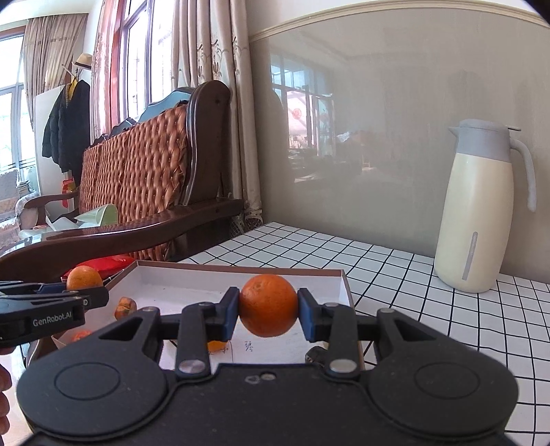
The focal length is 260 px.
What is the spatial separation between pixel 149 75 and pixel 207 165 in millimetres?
1088

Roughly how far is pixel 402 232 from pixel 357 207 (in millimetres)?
119

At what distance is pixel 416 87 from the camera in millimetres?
391

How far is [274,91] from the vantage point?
23.97 inches

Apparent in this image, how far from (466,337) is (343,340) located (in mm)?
300

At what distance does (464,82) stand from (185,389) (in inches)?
22.75

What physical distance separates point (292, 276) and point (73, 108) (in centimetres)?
232.1

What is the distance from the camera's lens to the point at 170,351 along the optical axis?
256 millimetres

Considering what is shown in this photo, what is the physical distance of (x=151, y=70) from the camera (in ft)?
3.860

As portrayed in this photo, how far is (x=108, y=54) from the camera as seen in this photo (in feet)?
4.241

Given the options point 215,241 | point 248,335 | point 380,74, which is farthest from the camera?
point 215,241

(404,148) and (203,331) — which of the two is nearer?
(203,331)

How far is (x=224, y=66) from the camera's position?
60.3 cm

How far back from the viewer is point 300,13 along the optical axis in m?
0.488

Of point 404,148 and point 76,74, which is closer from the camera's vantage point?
point 404,148

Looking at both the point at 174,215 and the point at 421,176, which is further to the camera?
the point at 174,215

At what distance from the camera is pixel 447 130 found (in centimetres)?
38.0

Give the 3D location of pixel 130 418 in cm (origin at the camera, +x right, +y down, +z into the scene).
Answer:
(-2.7, 3.6, 3.5)

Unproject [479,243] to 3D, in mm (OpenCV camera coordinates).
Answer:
(311, 15, 287)

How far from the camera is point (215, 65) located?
62.3cm

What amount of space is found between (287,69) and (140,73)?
1532 millimetres

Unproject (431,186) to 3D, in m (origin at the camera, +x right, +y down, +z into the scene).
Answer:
(0.325, -0.095, 0.436)

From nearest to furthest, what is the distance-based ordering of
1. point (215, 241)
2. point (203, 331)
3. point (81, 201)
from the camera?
point (203, 331)
point (215, 241)
point (81, 201)
